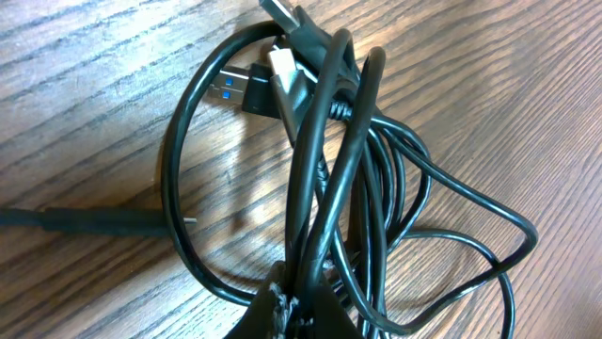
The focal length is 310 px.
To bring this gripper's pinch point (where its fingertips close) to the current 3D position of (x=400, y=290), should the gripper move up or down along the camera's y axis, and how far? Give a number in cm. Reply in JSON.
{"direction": "down", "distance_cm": 2.9}

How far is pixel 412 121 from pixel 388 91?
0.83 inches

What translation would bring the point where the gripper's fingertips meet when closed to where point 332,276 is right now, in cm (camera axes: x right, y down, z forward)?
(1.5, 1.4, 4.1)

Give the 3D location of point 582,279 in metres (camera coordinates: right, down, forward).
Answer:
(0.240, 0.093, 0.259)

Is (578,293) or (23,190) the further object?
(578,293)

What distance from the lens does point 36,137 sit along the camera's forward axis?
0.088 meters

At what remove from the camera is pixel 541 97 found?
21.1 cm

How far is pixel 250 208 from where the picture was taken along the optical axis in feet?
0.392

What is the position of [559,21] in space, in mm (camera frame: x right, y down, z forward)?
(183, -106, 215)

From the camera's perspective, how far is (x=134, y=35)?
0.098 metres

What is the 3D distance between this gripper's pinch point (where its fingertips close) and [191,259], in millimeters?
40

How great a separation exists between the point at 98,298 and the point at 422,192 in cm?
13.9

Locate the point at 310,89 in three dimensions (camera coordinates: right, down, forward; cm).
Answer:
(0.3, -2.7, 10.3)

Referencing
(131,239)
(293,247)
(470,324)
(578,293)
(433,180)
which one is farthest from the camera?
(578,293)

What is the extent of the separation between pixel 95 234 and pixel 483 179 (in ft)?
0.653

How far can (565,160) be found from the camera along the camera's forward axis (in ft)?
0.763

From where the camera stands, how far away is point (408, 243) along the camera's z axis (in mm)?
161

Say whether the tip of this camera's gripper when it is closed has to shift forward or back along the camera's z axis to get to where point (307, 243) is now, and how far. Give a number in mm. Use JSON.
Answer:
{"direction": "back", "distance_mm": 18}

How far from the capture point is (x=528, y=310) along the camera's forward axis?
0.727 feet

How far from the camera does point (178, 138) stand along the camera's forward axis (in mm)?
103

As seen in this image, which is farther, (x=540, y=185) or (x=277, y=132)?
(x=540, y=185)

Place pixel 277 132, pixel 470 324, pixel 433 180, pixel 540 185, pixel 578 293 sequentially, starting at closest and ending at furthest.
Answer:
1. pixel 277 132
2. pixel 433 180
3. pixel 470 324
4. pixel 540 185
5. pixel 578 293

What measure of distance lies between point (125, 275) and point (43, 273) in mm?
22

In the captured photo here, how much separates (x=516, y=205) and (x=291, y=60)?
7.61 inches

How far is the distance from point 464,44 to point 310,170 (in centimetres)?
14.8

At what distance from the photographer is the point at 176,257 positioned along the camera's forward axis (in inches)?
4.25

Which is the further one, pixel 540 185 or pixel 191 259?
pixel 540 185
